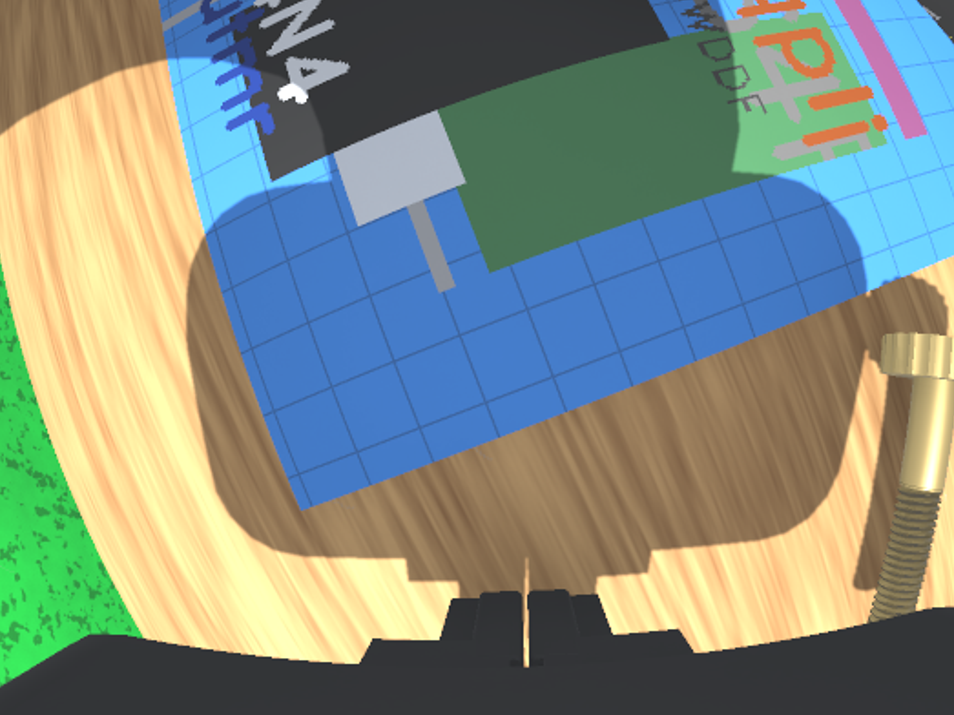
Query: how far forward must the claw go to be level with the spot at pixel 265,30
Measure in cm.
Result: About 0.6 cm, forward only.
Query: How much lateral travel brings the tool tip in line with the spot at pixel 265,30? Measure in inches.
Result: For the spot at pixel 265,30: 2.6 in to the left.
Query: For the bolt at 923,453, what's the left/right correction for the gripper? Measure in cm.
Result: Estimate: 8.9 cm to the right.
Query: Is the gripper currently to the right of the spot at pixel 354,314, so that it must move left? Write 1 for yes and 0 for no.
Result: 1
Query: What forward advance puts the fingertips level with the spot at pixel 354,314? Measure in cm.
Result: It's 0.9 cm.
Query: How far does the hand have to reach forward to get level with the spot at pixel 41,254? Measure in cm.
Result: Something like 0.9 cm.
